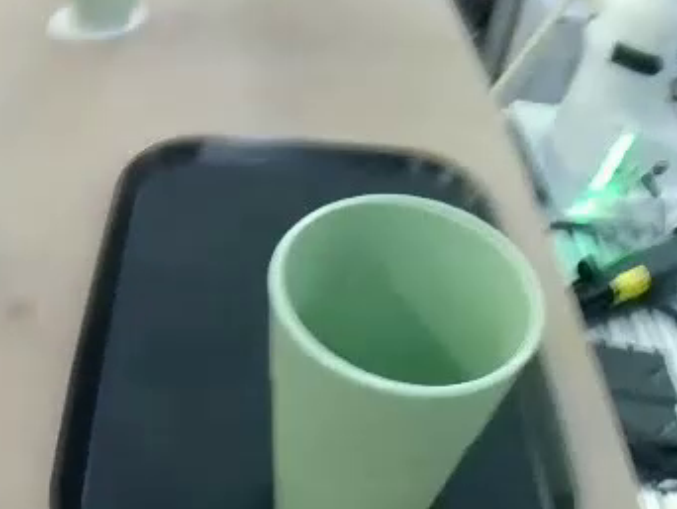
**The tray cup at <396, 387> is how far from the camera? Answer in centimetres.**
19.0

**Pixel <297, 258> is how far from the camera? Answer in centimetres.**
23.8

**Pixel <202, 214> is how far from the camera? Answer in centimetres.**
47.7

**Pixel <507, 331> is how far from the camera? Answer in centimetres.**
24.1

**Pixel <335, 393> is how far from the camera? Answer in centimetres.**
19.9

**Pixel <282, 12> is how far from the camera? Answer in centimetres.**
75.9

